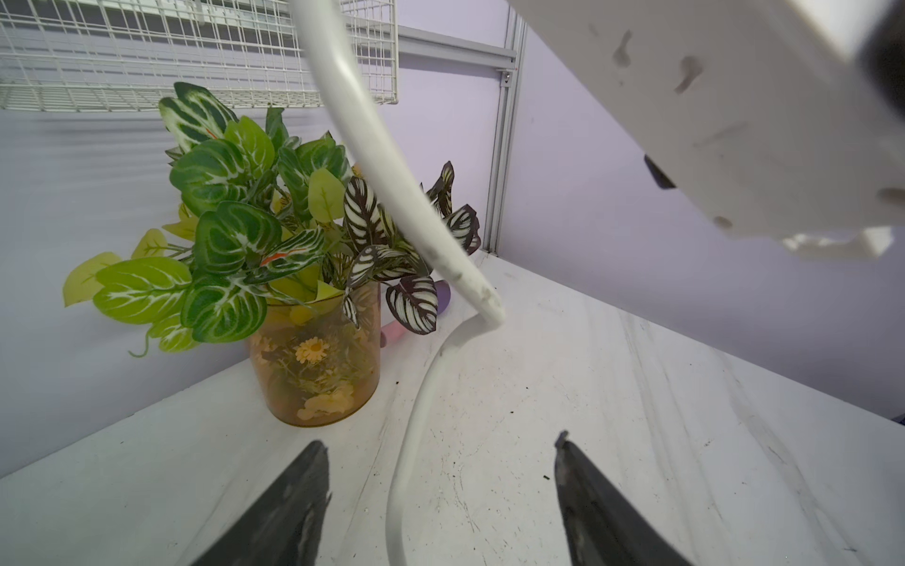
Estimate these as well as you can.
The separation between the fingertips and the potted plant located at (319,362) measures twenty-seven centimetres.
